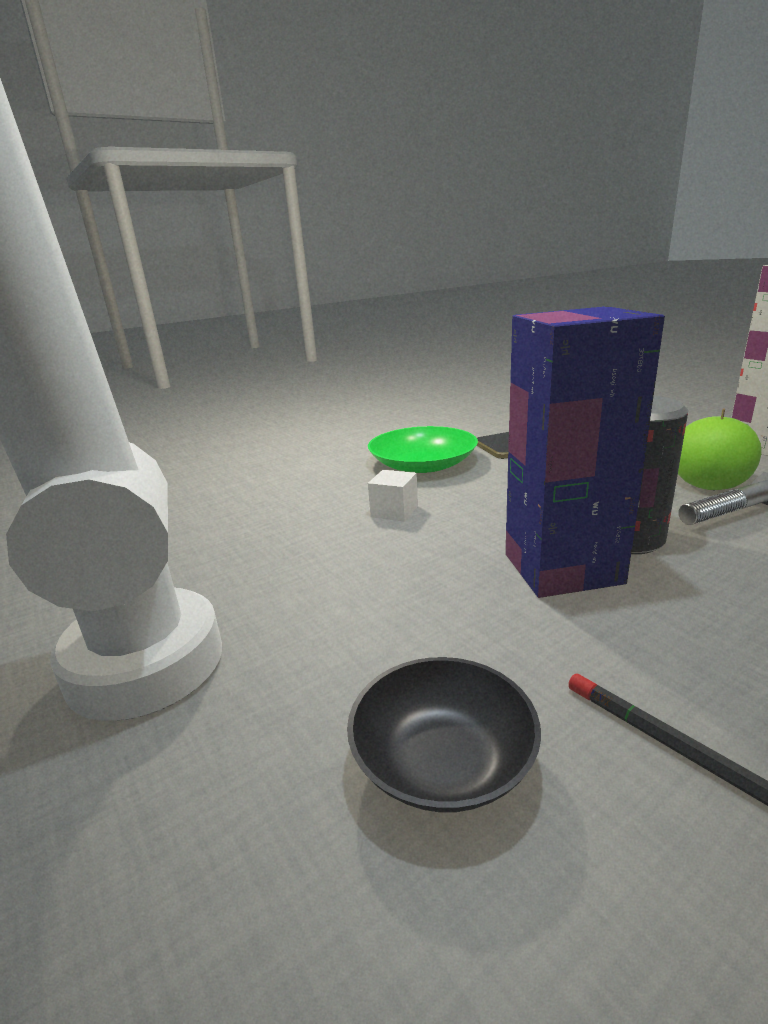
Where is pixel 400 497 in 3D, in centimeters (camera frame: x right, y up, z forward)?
(1.6, 1.4, 54.3)

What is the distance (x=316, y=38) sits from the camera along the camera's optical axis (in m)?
2.644

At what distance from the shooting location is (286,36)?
257.0cm

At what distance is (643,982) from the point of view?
201 millimetres

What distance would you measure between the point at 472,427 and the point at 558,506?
0.450 meters

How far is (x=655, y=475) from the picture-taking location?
43.1 cm

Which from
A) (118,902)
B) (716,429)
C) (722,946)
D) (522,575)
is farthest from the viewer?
(716,429)

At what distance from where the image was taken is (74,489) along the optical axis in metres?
0.279

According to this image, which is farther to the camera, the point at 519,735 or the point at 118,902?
the point at 519,735

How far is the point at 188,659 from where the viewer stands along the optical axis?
340mm

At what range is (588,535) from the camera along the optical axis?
0.402 m

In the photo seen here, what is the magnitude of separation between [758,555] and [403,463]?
0.349 meters

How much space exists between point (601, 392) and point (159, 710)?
0.343 m

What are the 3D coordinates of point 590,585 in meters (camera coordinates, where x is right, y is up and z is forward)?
(0.158, -0.056, 0.422)

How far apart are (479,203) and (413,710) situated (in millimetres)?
3808

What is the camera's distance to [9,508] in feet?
2.154

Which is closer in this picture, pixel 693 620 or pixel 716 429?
pixel 693 620
